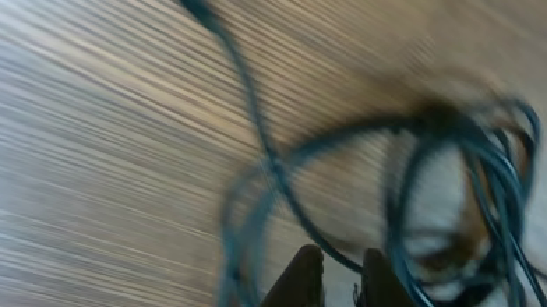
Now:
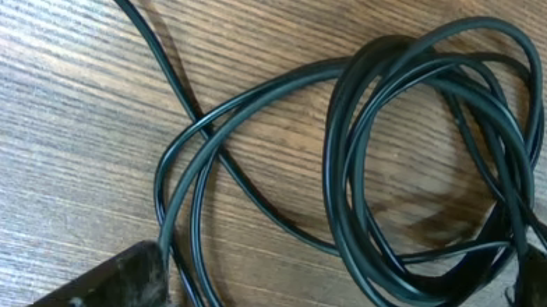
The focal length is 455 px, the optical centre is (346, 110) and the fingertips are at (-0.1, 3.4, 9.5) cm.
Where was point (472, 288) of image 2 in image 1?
out of view
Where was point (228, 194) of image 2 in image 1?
[283, 218]
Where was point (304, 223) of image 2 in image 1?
[340, 246]
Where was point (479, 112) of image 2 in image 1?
[490, 167]
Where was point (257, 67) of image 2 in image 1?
[321, 113]
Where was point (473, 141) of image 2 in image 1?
[481, 191]
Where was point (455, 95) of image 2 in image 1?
[479, 156]
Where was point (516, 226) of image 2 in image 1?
[510, 262]
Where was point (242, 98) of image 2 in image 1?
[310, 140]
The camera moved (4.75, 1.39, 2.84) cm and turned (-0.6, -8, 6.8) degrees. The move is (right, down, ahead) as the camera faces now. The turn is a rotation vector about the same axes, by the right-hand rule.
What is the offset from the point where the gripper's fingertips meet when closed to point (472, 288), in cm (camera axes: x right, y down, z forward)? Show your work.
Match in image 1: out of view, so can't triangulate
Depth by eye ≈ 16.0 cm
Right of the camera = (x - centre x) · depth / focal length = (472 - 346) · 16.0 / 455 = 4.4 cm
Down from the camera = (y - centre y) · depth / focal length = (288 - 110) · 16.0 / 455 = 6.3 cm
From the fingertips = (right, down, depth) - fingertips = (4.4, 6.3, 16.0) - (-0.1, 3.4, 9.5) = (4.5, 2.9, 6.5) cm
Between the fingers? no
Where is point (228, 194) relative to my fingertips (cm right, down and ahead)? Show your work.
Match in image 1: (283, 218)
Lens distortion: small
With the camera's turn undone = (283, 218) rotated by (0.6, 8, -6.8) degrees = (360, 215)
Disparity in x = 360 - 228 = 132 px
Pixels from centre = 360 - 346 = 14 px
Depth = (focal length · move right - pixels from centre · move ahead) / disparity = (455 · 4.75 - 14 · 2.84) / 132 = (2161.25 - 39.76) / 132 = 2121.49 / 132 = 16.1 cm
Right of the camera = (x - centre x) · depth / focal length = (228 - 346) · 16.1 / 455 = -4.2 cm
Down from the camera = (y - centre y) · depth / focal length = (194 - 110) · 16.1 / 455 = 3.0 cm
From the fingertips = (right, down, depth) - fingertips = (-4.2, 3.0, 16.1) - (-0.1, 3.4, 9.5) = (-4.1, -0.4, 6.6) cm
Between the fingers? no
